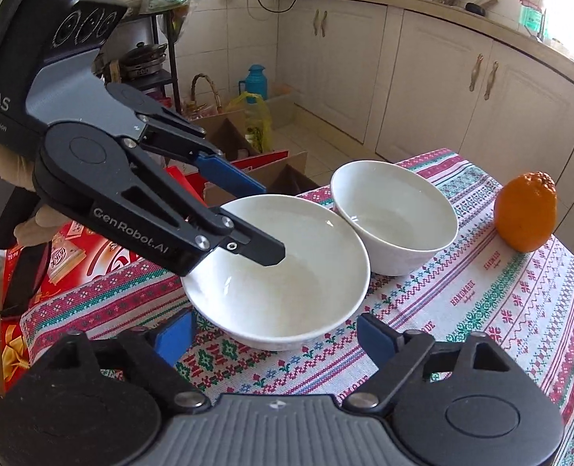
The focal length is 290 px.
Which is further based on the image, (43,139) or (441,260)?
(441,260)

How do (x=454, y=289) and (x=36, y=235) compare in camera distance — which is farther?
(x=454, y=289)

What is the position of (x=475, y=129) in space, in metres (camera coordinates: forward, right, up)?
(0.820, 0.649, 0.364)

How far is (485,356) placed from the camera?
0.233ft

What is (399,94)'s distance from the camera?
1031 millimetres

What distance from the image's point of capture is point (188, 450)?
3.6 cm

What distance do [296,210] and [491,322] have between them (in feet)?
0.642

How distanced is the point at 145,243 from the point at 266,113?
1.176 metres

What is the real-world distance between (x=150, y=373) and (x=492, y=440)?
0.079 m

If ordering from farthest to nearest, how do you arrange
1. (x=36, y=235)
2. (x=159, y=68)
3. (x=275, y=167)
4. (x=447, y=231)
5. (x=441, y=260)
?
(x=159, y=68), (x=275, y=167), (x=441, y=260), (x=447, y=231), (x=36, y=235)

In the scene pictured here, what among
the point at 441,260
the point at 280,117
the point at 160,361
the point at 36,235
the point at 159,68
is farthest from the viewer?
the point at 280,117

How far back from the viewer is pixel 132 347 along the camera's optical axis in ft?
0.254

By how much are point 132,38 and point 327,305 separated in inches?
61.00

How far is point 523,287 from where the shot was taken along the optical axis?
0.230m

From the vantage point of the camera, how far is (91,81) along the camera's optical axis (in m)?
0.129

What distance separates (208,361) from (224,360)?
0.011 m

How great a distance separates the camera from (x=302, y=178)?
28.51 inches

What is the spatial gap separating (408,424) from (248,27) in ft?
5.828

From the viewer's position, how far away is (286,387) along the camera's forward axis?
0.166m

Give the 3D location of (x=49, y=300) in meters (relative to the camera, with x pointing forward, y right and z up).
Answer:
(0.186, -0.204, -0.055)

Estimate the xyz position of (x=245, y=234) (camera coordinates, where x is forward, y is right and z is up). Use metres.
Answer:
(0.151, -0.022, -0.001)

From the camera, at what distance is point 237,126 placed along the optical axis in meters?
0.951

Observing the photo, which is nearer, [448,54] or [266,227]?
[266,227]
